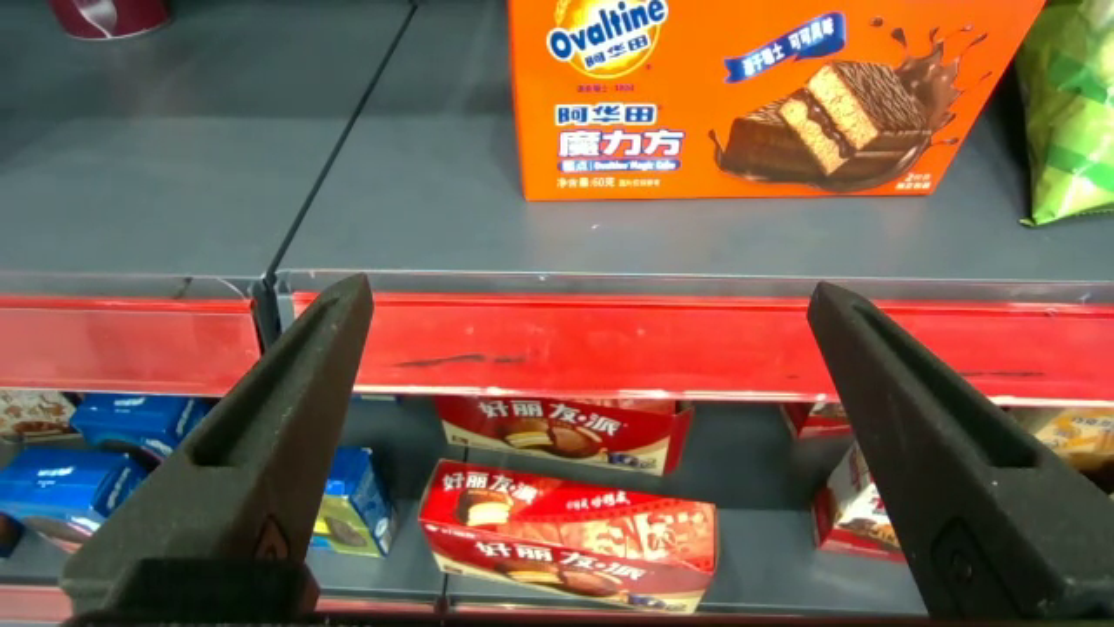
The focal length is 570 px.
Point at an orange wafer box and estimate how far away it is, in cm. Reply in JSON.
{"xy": [749, 96], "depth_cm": 21.2}
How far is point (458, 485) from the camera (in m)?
0.49
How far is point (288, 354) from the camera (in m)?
0.09
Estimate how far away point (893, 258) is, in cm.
22.0
